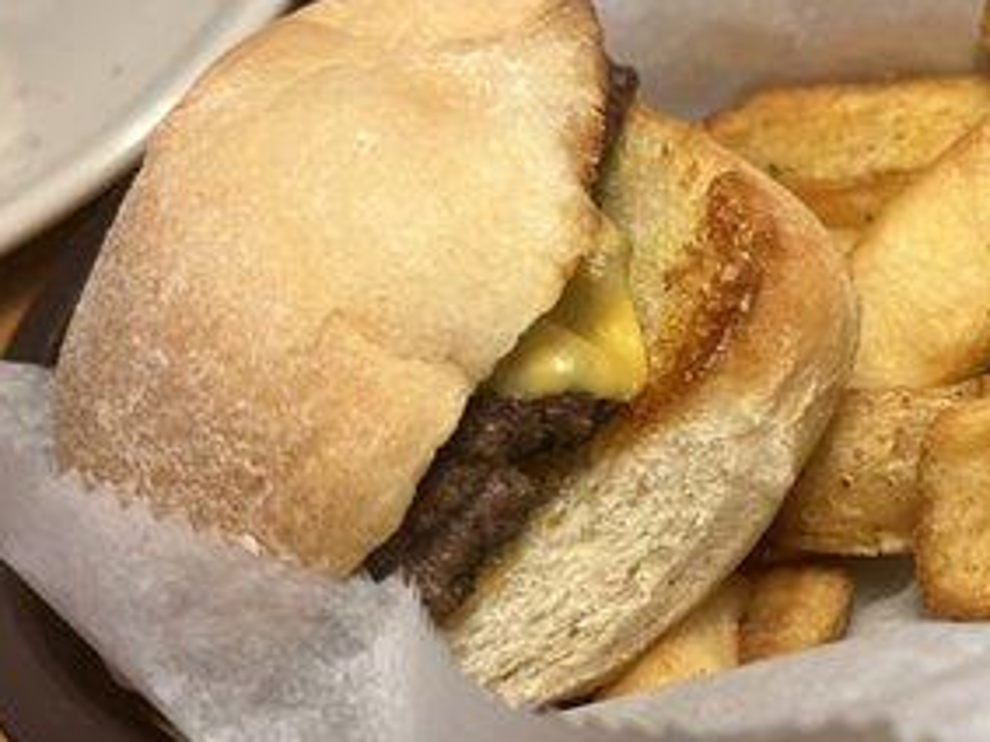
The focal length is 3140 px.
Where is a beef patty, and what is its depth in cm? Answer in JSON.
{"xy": [491, 463], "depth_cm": 35.5}
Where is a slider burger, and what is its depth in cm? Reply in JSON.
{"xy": [456, 323], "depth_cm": 34.8}
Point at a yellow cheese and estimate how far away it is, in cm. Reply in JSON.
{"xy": [582, 334], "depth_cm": 36.2}
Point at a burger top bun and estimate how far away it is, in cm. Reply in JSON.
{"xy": [337, 253], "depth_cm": 35.2}
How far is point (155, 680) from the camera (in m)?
0.35
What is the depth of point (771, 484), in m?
0.37
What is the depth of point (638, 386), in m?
0.36
